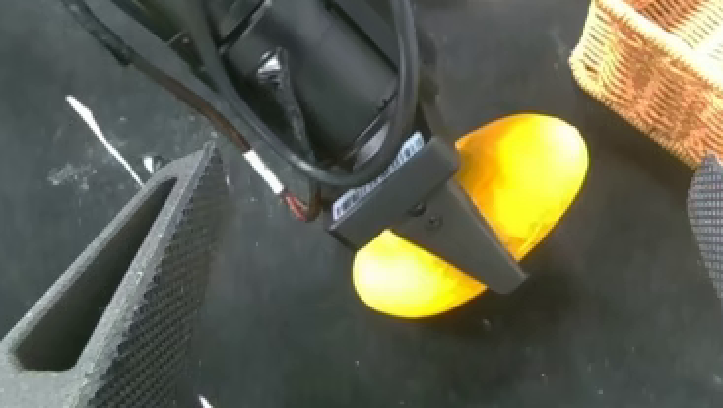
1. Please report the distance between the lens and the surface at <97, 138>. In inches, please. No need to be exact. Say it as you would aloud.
Fifteen inches
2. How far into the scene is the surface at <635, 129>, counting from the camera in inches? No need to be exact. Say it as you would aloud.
Fourteen inches
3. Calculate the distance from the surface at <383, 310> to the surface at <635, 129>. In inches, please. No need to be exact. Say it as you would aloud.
Seven inches
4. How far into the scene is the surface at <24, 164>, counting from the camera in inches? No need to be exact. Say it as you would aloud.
Fifteen inches
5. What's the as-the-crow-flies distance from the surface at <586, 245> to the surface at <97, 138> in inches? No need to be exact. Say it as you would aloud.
Eleven inches
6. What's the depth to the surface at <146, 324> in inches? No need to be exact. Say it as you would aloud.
Four inches
